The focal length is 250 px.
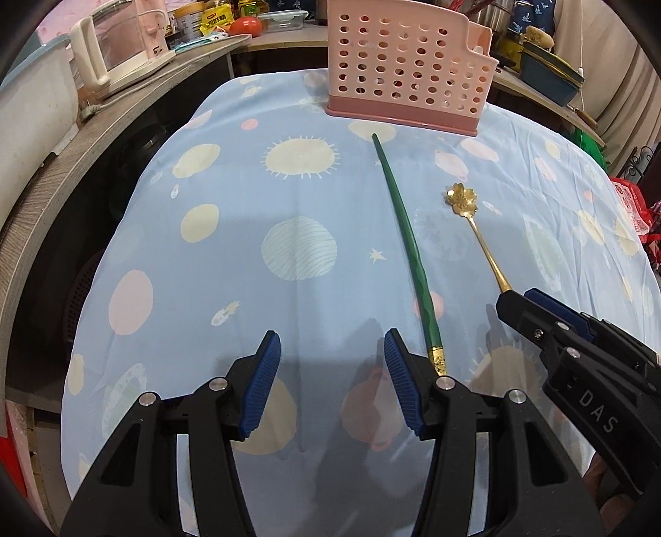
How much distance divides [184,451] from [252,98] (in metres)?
0.357

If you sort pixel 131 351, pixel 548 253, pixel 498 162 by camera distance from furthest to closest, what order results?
1. pixel 498 162
2. pixel 548 253
3. pixel 131 351

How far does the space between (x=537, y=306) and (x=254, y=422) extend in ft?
0.460

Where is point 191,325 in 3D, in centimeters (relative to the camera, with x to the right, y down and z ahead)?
(-8.4, 3.4, 13.3)

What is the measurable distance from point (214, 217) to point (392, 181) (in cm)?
14.0

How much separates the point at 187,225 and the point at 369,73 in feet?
0.734

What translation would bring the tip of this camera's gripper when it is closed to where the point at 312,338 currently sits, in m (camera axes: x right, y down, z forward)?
(-0.010, 0.003, 0.002)

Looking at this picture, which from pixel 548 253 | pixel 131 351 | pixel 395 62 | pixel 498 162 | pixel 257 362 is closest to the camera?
pixel 257 362

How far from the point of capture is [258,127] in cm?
23.4

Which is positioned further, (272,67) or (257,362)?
(272,67)

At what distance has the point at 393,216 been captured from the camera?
17.3 centimetres

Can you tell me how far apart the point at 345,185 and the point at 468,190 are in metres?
0.101

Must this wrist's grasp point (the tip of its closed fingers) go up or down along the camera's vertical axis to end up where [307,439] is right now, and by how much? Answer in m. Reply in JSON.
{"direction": "down", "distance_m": 0.051}

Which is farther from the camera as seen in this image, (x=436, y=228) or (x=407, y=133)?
(x=407, y=133)

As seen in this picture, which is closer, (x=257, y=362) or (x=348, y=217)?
(x=257, y=362)

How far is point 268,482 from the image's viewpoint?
92 mm

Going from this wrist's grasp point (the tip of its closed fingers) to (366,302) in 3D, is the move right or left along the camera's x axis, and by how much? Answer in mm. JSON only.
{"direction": "right", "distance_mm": 20}

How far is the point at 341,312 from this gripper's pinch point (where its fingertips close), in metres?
0.015

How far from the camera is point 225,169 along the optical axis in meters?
0.200

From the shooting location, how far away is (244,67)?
0.522 meters

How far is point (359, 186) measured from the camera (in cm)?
18.8

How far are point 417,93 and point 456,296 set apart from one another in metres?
0.213

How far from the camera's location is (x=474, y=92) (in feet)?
0.643

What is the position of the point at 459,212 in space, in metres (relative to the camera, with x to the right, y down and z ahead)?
(0.098, -0.042, 0.175)

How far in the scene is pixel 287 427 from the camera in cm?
10.9

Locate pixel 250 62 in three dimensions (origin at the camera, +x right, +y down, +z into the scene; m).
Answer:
(-0.227, -0.584, 0.518)

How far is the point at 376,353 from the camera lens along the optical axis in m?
0.128
